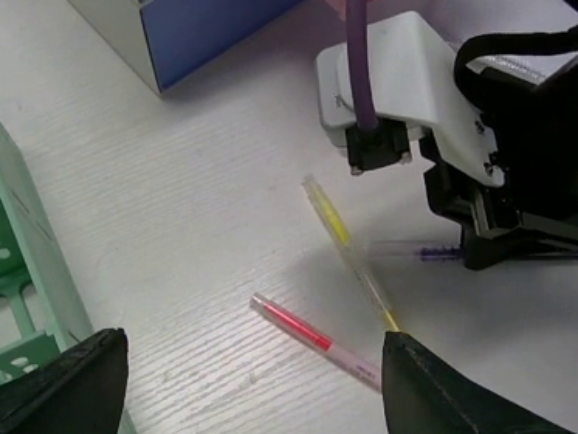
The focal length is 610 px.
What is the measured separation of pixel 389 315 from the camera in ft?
1.155

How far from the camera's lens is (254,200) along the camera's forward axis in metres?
0.385

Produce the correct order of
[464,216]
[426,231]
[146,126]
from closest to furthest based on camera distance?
[464,216] → [426,231] → [146,126]

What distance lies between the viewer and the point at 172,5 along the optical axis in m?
0.365

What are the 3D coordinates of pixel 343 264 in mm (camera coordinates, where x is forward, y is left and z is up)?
(369, -33, -29)

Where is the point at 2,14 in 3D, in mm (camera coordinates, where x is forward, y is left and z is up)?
(445, 206, 145)

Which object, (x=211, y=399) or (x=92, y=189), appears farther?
(x=92, y=189)

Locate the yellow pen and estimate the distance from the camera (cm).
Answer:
(335, 233), 37.7 cm

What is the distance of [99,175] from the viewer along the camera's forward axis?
1.277 feet

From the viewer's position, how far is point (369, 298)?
0.359 m

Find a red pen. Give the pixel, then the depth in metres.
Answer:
(309,334), 0.343 metres

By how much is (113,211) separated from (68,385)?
0.282m

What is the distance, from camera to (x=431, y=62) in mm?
244

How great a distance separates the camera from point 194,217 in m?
0.379

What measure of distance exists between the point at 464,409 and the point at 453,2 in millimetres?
426

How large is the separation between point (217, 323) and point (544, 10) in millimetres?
332

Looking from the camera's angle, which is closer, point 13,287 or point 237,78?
point 13,287

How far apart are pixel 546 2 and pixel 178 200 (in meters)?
0.308

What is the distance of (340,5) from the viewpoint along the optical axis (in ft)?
1.117
